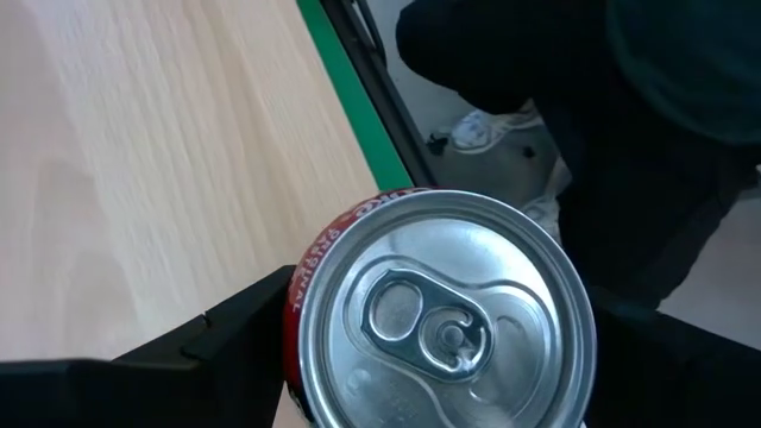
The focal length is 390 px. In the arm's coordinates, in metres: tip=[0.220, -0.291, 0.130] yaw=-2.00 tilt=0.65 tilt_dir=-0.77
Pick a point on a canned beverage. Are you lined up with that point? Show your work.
Canned beverage: pixel (440, 315)
Spot straight below the gripper: (419, 285)
Gap right in the picture ≈ -0.006 m, after correcting for the viewing angle (in raw pixels, the point is right of the landing spot)
Gap up in the picture ≈ -0.008 m
Picture right, in the arm's axes = (cos(yaw), sin(yaw)) = (cos(-2.00), sin(-2.00)) = (-0.416, -0.909)
Picture up, in the arm's axes = (-sin(yaw), cos(yaw)) = (0.909, -0.416)
Move = gap right × picture right + gap up × picture up = -0.006 × (-0.416, -0.909) + (-0.008) × (0.909, -0.416) = (-0.005, 0.009) m
Target = tip + move = (0.220, -0.291) + (-0.005, 0.009) = (0.215, -0.282) m
Distance to move = √((-0.005)² + 0.009²) = 0.010 m
Lined up (within 0.02 m)? 0.010 < 0.02, so yes
